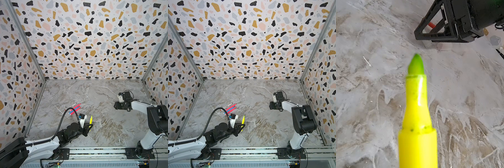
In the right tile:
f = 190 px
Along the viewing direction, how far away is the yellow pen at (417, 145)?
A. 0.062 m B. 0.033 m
A.
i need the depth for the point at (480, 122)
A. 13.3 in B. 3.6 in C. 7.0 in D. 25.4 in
A.
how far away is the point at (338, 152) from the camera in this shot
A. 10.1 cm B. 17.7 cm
B.
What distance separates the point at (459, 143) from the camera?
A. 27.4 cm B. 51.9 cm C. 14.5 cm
A.
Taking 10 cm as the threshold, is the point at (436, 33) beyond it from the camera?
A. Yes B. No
A.
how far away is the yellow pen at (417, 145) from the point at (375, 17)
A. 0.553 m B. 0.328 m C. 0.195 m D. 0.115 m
B.
